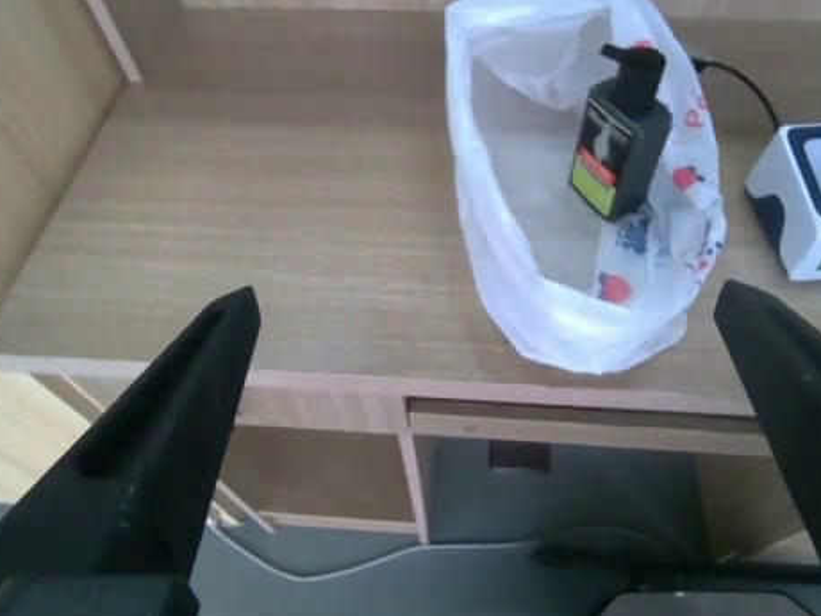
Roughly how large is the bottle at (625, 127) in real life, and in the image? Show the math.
Real size: about 12.8 cm
Opposite edges: (603, 217), (645, 49)
Apparent size = sqrt((645 - 603)^2 + (217 - 49)^2) = 173 px
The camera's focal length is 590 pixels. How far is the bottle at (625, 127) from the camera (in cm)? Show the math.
Depth = focal length * real size / apparent size = 590 * 12.8 / 173 = 43.7 cm
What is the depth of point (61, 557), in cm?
7.0
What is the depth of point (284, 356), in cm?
41.6
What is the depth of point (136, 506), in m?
0.079
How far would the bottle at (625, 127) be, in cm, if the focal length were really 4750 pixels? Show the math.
Depth = focal length * real size / apparent size = 4750 * 12.8 / 173 = 351.4 cm
